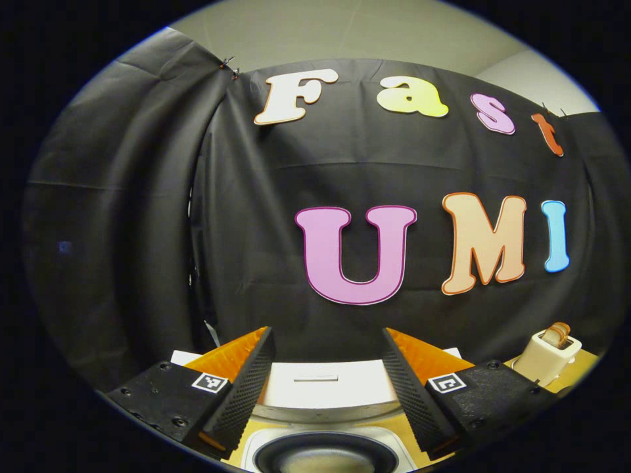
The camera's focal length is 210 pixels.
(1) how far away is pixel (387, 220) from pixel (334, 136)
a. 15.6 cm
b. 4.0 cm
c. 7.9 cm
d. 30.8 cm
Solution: d.
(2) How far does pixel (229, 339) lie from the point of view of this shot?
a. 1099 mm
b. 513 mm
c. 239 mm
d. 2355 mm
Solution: b.
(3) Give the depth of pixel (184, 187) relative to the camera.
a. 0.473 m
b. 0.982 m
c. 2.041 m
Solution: a.
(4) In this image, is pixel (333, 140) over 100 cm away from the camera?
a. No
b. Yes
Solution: a.
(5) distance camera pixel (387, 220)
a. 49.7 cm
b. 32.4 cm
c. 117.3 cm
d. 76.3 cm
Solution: a.
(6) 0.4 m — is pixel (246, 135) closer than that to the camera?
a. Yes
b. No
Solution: b.
